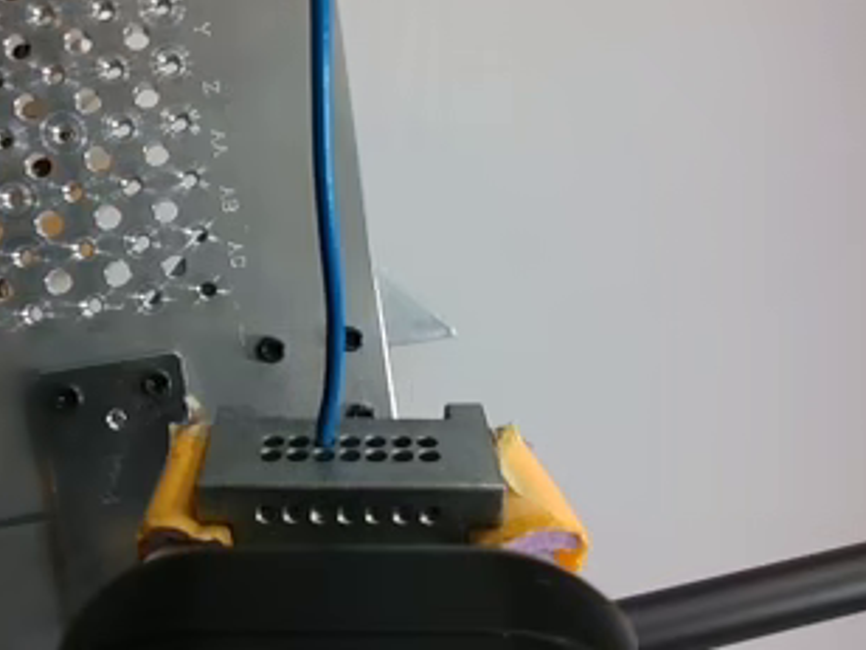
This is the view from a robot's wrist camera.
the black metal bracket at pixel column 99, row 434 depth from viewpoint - 0.296 m.
